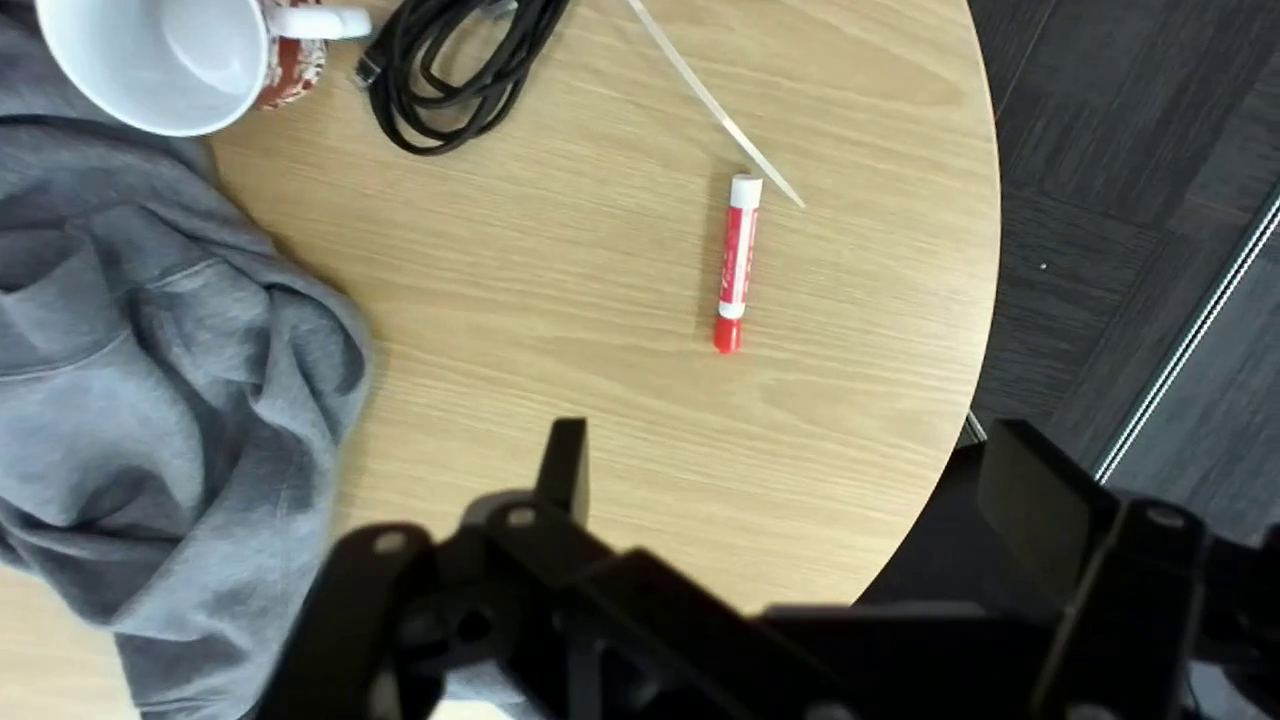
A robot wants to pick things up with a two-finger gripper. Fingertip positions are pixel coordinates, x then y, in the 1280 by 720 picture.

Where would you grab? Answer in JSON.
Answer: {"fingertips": [[705, 264], [761, 265]]}

